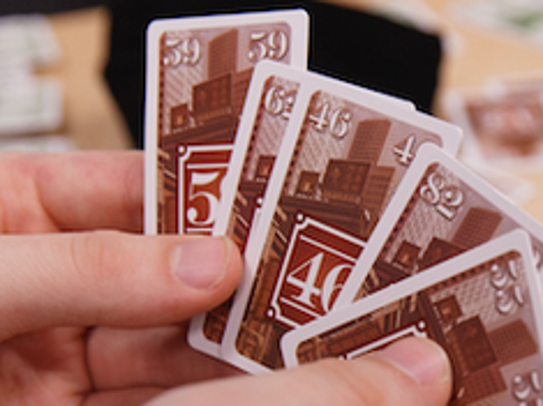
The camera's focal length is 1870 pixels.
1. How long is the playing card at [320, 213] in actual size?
7.0 centimetres
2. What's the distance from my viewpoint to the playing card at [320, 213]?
43.0 centimetres
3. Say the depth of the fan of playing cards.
42.9 centimetres
